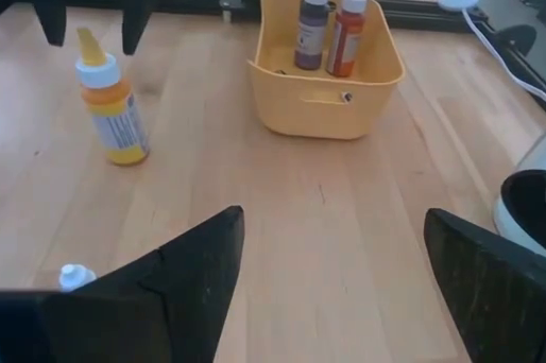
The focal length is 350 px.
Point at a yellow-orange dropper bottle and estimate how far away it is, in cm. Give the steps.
Pixel: (108, 102)
Opposite edges: (80, 29), (136, 162)
Apparent size = √((136 − 80)² + (162 − 29)²) = 144 px
Physical size ≈ 10.8 cm
Distance from the camera = focal length × physical size ÷ apparent size = 350 × 10.8 ÷ 144 = 26.3 cm
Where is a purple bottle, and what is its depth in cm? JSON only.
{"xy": [310, 23], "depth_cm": 37.6}
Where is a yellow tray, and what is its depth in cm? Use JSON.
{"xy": [326, 98], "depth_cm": 30.2}
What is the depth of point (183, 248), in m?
0.076
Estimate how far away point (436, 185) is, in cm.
32.6
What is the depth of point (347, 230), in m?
0.279
